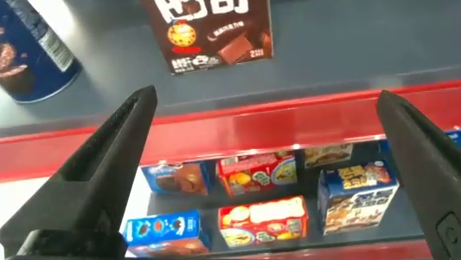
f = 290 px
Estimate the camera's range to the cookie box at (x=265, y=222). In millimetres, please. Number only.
492
